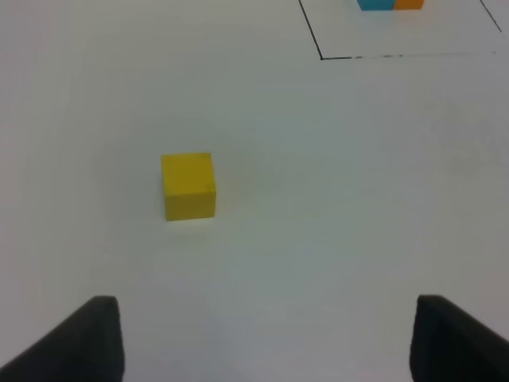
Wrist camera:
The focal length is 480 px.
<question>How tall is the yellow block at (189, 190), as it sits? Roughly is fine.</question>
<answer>It's 0.04 m tall.</answer>
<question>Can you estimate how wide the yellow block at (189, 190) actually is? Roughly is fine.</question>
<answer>The yellow block at (189, 190): about 0.04 m.</answer>
